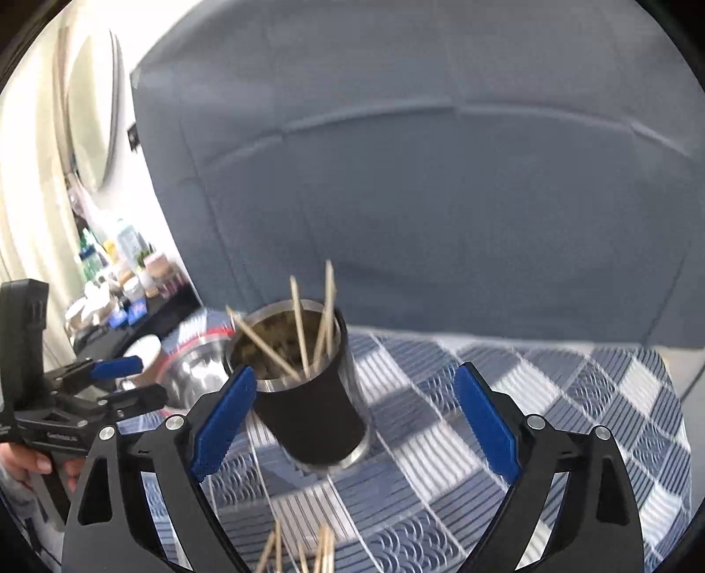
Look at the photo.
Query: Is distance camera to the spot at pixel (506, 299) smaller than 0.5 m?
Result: Yes
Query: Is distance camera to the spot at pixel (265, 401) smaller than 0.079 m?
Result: No
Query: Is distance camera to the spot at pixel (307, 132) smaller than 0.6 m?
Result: Yes
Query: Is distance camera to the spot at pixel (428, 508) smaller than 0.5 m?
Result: Yes
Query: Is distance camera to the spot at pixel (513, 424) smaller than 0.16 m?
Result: Yes
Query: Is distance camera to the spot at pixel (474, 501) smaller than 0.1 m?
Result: No
